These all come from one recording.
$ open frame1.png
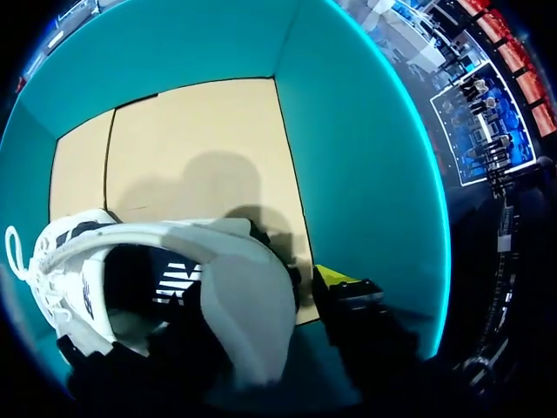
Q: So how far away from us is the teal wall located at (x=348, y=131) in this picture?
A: ~94 mm
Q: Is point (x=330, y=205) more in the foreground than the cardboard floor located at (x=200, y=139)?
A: yes
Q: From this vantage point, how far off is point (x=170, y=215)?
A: ~147 mm
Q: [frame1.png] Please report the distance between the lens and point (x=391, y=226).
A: ~75 mm
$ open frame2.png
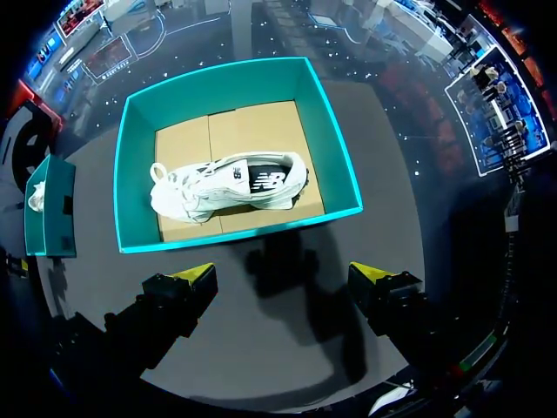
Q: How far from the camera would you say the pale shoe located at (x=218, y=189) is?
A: ~242 mm
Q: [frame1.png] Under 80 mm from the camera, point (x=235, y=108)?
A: no
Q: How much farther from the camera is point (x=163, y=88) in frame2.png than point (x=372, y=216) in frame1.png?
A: 163 mm
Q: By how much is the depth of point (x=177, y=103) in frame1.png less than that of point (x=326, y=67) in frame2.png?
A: 296 mm
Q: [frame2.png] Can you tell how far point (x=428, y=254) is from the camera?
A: ~398 mm
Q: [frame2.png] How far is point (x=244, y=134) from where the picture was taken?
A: ~379 mm
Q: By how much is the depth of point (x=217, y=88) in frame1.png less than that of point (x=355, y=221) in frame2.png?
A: 206 mm
